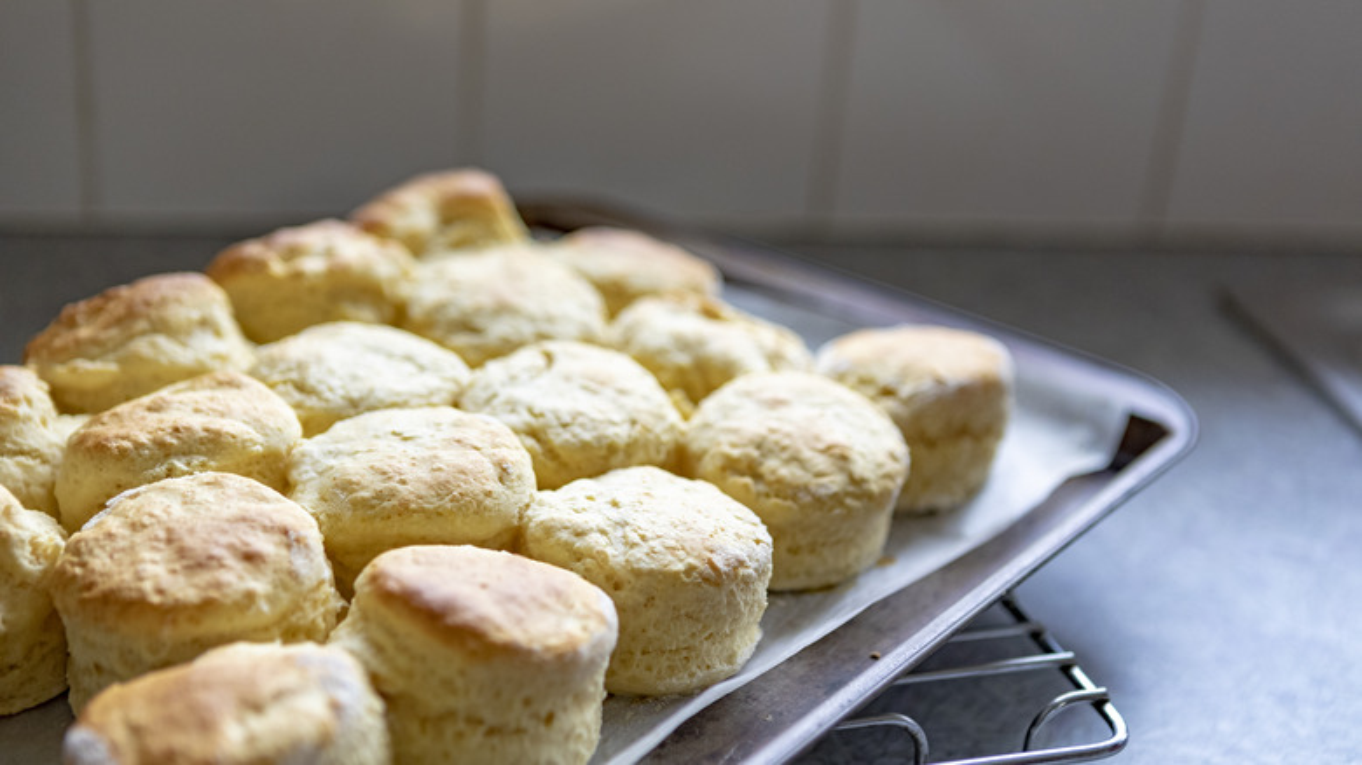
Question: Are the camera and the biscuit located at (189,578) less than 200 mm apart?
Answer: no

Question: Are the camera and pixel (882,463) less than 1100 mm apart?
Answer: yes

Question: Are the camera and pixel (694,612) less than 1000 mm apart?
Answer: yes

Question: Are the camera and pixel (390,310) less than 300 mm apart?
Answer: no

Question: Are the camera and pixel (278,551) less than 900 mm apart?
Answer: yes

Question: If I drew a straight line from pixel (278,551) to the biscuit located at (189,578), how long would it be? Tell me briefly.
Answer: 22 mm or so.

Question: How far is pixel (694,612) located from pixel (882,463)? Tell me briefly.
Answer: Roughly 99 mm.

